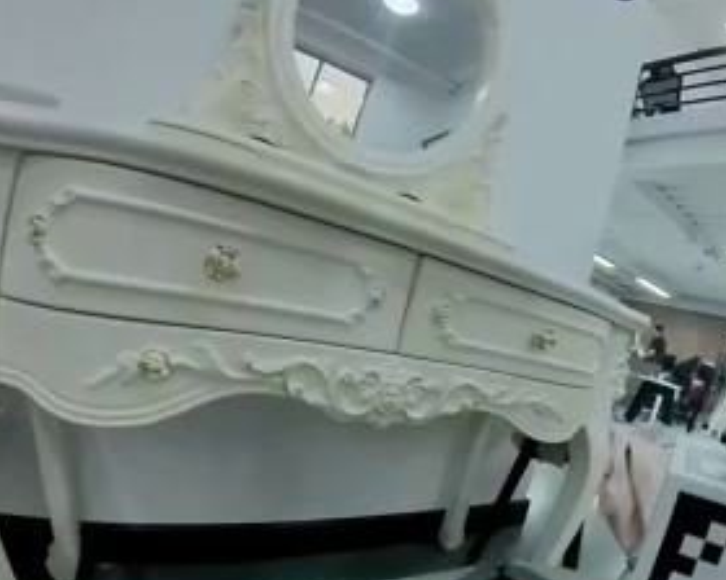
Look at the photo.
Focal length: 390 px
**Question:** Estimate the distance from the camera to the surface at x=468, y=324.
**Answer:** 47.5 centimeters

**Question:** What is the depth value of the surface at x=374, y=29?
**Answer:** 81.2 centimeters

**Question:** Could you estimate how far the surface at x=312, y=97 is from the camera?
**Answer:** 77.7 centimeters

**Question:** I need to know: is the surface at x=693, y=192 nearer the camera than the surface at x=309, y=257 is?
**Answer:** no

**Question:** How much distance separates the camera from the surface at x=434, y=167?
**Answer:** 84.1 centimeters

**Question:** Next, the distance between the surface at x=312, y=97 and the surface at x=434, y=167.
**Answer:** 28.3 centimeters

